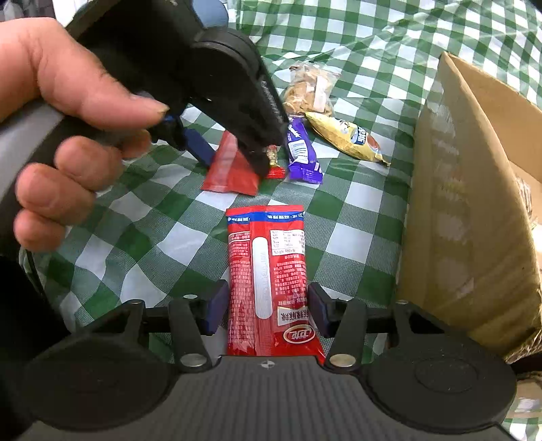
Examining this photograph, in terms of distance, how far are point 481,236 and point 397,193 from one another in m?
0.16

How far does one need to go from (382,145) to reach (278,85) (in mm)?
190

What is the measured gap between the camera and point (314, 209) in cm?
21.8

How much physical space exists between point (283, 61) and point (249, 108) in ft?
1.17

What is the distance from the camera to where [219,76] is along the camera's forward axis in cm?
10.1

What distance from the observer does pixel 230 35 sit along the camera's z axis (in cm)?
8.7

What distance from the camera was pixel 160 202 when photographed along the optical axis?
215 mm

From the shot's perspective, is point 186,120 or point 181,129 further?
point 186,120

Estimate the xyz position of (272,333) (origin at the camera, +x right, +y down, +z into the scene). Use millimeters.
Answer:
(2, 59, 133)

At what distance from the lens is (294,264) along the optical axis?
16.2 centimetres

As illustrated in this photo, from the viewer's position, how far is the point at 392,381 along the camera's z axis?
4.5 cm

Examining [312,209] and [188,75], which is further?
[312,209]

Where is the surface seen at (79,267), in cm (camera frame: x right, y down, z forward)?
(-15.8, 3.3, 16.6)

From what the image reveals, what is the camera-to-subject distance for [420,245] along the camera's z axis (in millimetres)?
151

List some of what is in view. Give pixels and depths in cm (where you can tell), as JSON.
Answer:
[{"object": "clear cookie bag", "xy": [312, 92]}, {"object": "purple bar", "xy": [300, 149], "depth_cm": 23.6}, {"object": "yellow packet", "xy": [349, 139], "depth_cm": 26.1}, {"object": "cardboard box", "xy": [467, 221], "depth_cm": 9.2}]

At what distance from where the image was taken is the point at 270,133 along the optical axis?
0.477ft

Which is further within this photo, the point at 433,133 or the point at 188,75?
the point at 433,133

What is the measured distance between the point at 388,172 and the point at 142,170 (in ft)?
0.85
